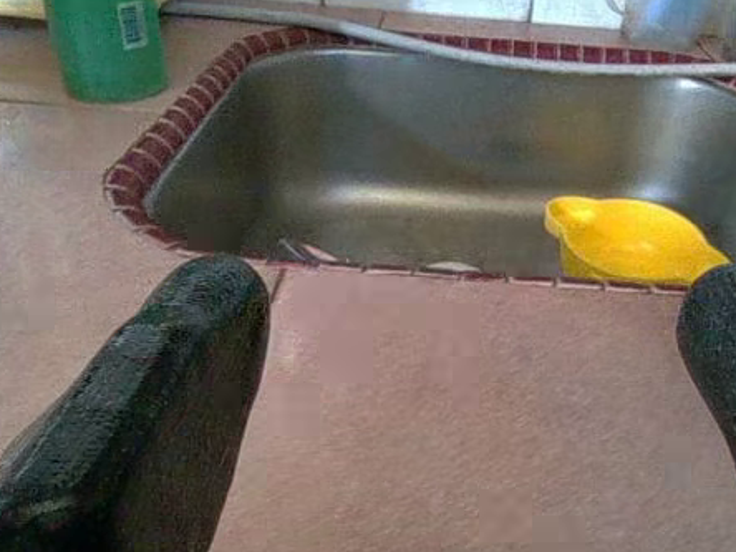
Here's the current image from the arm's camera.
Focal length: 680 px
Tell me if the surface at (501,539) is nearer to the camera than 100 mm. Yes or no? no
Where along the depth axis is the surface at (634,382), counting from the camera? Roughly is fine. approx. 217 mm
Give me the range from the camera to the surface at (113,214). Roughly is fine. approx. 299 mm
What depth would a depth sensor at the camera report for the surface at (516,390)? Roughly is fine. approx. 215 mm
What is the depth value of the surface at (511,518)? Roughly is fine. approx. 177 mm
